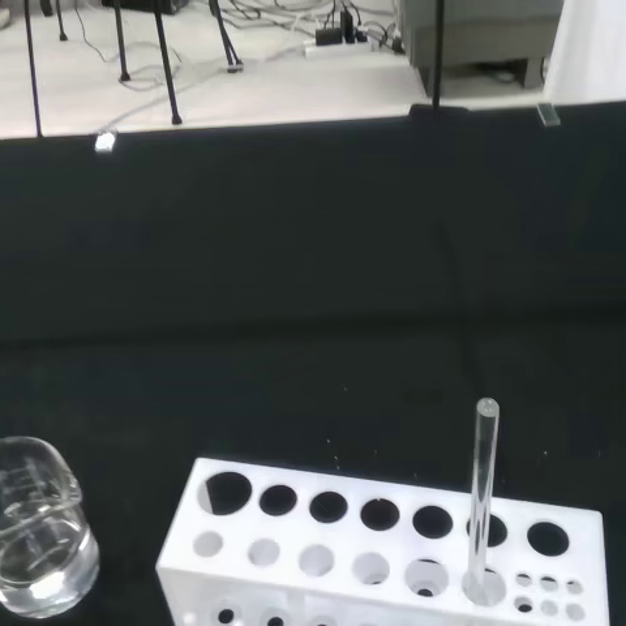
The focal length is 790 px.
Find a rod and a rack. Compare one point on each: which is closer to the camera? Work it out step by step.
Rod: pixel (481, 491), depth ≈ 31.7 cm
Rack: pixel (385, 548), depth ≈ 41.8 cm
Comparison: 31.7 < 41.8
Closer to the camera: rod
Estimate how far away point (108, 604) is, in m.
0.49
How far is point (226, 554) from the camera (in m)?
0.42
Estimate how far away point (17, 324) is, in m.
0.68
